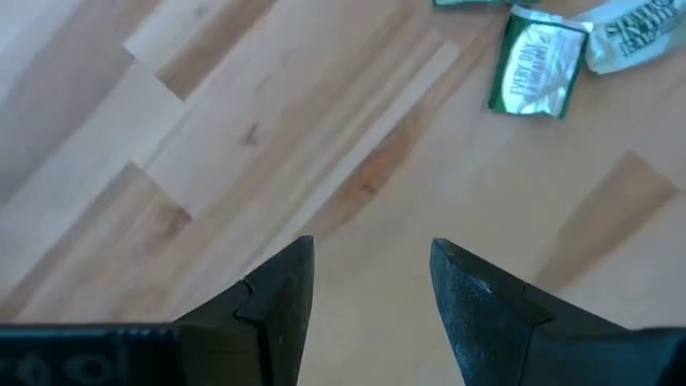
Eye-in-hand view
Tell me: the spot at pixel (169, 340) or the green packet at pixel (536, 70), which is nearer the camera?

the spot at pixel (169, 340)

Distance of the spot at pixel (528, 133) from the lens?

172 mm

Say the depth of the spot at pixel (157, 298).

172 mm

